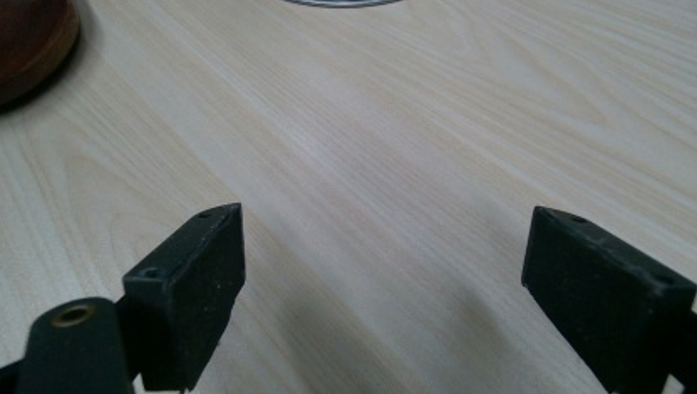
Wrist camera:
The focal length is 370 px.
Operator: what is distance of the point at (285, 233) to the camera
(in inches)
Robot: 5.1
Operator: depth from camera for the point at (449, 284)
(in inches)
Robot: 4.7
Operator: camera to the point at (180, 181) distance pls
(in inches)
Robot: 5.5
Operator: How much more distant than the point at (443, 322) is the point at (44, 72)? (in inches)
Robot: 1.7
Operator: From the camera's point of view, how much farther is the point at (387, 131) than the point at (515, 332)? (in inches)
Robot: 1.5
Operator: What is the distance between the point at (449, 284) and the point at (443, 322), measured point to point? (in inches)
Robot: 0.5
